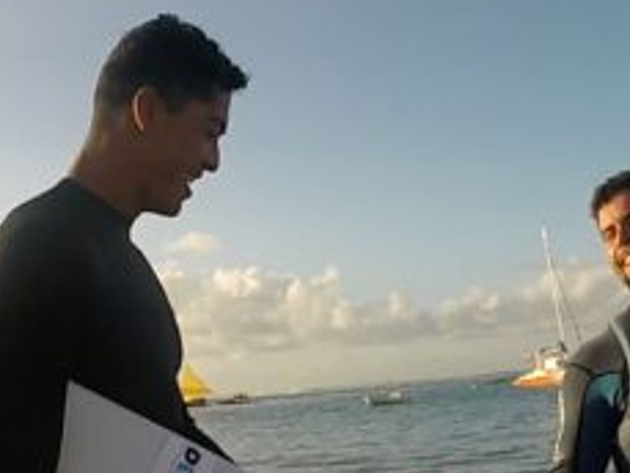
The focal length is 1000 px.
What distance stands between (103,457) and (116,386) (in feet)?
0.76

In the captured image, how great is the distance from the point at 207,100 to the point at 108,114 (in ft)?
0.81

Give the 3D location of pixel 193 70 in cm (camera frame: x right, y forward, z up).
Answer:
(-30, 288, 45)

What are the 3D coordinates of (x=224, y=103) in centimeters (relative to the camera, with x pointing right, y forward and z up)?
(-23, 295, 38)

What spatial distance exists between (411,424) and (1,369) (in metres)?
54.8

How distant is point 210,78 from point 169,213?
38cm

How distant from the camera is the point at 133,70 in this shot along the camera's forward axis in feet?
9.35

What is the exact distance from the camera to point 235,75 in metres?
2.98

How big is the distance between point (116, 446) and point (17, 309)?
0.58 m

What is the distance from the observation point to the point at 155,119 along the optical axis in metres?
2.83

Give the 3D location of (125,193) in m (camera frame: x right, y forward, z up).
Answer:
(-0.46, 2.82, 0.11)

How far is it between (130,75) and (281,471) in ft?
95.7

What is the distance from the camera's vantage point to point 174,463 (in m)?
2.84

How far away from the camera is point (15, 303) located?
2350 mm

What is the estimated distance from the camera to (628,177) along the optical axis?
3411 mm

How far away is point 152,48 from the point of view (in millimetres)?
2861

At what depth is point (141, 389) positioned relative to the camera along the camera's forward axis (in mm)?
2705

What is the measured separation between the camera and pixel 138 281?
9.03ft
